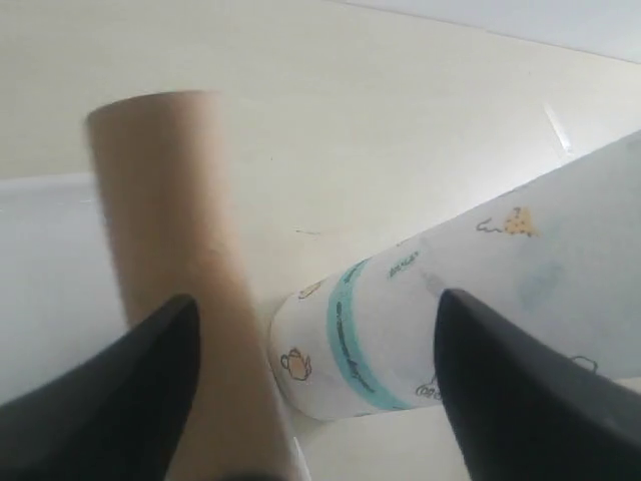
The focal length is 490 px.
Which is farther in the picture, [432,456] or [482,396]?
[432,456]

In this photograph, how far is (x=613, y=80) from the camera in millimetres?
960

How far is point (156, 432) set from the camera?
91 millimetres

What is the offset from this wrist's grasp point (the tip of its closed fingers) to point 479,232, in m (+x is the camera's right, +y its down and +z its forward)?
(0.061, -0.026, 0.072)

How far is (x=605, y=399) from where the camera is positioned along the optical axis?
72 mm

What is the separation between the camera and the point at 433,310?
0.662 feet

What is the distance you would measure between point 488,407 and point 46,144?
265 mm

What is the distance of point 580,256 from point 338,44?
372 millimetres

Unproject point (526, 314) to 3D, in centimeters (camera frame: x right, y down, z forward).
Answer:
(7.2, 3.3, 17.3)

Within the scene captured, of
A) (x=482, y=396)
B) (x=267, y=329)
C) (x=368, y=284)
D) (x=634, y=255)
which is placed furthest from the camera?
(x=267, y=329)

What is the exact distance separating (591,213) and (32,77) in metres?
0.292

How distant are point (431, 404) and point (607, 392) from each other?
0.537 feet

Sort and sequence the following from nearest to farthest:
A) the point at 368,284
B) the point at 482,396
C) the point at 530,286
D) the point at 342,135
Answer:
the point at 482,396 → the point at 530,286 → the point at 368,284 → the point at 342,135

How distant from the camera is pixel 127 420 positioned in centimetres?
7.6

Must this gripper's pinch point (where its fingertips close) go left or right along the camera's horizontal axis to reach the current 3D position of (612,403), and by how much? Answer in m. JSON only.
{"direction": "right", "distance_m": 0.040}

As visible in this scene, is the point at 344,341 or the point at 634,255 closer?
the point at 634,255

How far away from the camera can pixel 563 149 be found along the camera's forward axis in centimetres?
67.9

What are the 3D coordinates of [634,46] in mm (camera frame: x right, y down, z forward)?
(612, -333, 965)

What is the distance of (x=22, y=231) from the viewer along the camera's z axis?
0.805ft

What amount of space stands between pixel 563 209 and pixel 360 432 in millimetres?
202

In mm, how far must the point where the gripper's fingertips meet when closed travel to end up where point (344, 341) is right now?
127

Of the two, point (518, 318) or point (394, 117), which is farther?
point (394, 117)

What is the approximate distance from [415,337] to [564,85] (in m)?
0.725

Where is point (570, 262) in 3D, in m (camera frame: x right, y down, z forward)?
(0.082, 0.014, 0.161)

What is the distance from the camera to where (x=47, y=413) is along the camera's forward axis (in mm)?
65

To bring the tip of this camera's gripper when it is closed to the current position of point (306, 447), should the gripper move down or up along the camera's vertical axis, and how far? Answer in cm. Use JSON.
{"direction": "down", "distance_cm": 9.8}

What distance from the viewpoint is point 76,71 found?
30.3 centimetres
